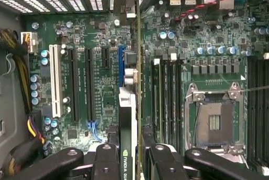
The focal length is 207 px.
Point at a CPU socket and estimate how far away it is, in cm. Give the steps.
Pixel: (214, 122)
Opposite edges: (184, 118), (243, 116)
Size in pixels = √((243 − 184)² + (118 − 116)²) = 59 px
True size ≈ 7.8 cm
Depth = focal length × true size / size in pixels = 207 × 7.8 / 59 = 27.4 cm
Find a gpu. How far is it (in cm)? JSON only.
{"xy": [128, 162], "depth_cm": 12.9}
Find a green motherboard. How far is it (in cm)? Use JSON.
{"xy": [91, 35], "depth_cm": 25.6}
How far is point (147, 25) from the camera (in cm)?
25.7
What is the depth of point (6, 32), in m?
0.19
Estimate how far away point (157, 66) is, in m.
0.24
